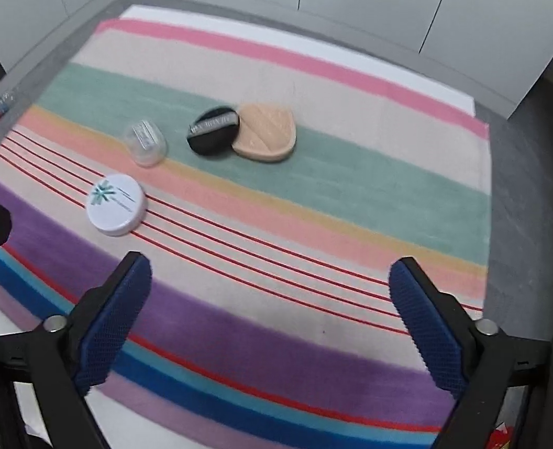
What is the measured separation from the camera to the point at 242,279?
25.7 cm

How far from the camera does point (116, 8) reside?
3.532 feet

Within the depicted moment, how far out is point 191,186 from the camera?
0.933 feet

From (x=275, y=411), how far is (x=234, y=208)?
6.86 inches

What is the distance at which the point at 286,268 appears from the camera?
0.862ft

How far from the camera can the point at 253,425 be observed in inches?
8.43

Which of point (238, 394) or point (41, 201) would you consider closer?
point (238, 394)

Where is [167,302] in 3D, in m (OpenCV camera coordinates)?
(-0.086, 0.065, 0.245)

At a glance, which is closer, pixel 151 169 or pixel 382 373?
pixel 382 373

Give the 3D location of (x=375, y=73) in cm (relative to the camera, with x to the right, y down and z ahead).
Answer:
(12.5, -18.3, 35.5)

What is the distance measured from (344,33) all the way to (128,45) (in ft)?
2.974

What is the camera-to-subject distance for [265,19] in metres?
1.063

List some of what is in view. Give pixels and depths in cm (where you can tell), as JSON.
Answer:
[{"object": "beige puff", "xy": [267, 132], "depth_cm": 29.0}, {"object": "black round puff", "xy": [212, 130], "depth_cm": 28.0}, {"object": "clear plastic case", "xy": [145, 143]}]

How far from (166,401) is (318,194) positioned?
0.721ft

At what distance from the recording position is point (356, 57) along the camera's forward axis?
14.32 inches

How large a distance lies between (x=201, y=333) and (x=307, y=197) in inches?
5.80

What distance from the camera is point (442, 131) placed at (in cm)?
32.8

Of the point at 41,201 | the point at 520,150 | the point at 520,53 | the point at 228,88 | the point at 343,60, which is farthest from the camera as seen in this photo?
the point at 520,150
